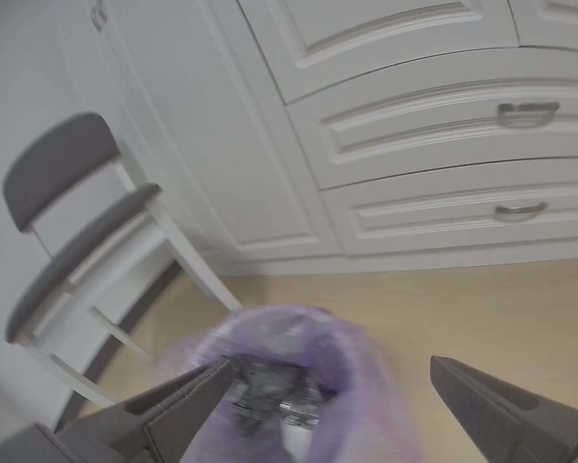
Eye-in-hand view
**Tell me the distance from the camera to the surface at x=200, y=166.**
55.4 centimetres

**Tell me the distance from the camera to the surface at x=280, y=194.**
49.9 centimetres

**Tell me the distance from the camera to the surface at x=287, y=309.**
22.9 centimetres

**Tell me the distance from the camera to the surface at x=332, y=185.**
42.9 centimetres

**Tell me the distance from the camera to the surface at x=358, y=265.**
53.9 centimetres

